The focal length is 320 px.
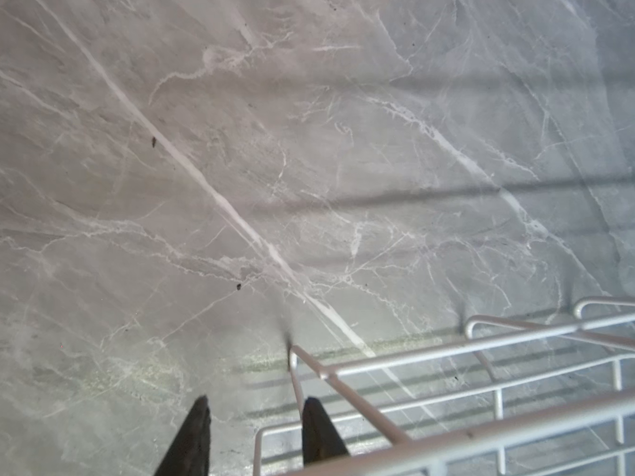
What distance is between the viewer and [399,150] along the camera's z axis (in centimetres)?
20.1

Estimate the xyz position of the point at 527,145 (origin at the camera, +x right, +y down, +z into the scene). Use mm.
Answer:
(130, -55, 232)

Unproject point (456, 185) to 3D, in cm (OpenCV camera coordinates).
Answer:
(8.2, -3.0, 21.4)

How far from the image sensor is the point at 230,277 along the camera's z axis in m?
0.167

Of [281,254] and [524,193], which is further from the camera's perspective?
[524,193]

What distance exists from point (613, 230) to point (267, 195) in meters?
0.240

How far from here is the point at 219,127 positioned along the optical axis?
163 mm

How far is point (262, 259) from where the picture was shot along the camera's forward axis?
0.173 meters

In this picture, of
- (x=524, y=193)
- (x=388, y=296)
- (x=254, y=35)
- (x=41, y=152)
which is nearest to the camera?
(x=41, y=152)

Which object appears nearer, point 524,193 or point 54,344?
point 54,344

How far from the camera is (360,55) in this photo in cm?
19.0

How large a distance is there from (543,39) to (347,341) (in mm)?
219

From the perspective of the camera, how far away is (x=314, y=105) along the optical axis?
0.181 m

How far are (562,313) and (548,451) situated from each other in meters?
0.086

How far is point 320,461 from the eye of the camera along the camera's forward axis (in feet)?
0.241

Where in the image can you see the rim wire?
(550, 419)

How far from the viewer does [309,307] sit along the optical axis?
184 mm

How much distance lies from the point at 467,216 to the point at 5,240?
25.6 cm
